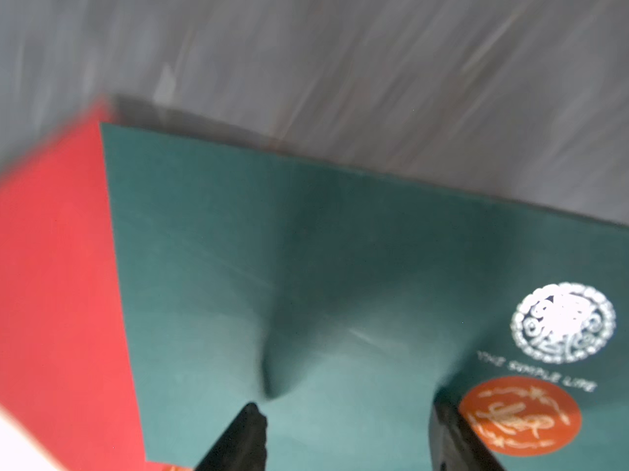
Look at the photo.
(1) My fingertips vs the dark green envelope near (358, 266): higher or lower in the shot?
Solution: Lower
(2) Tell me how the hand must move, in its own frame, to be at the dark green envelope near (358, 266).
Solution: Right by 0.0 centimeters, up by 4.4 centimeters and forward by 0.7 centimeters
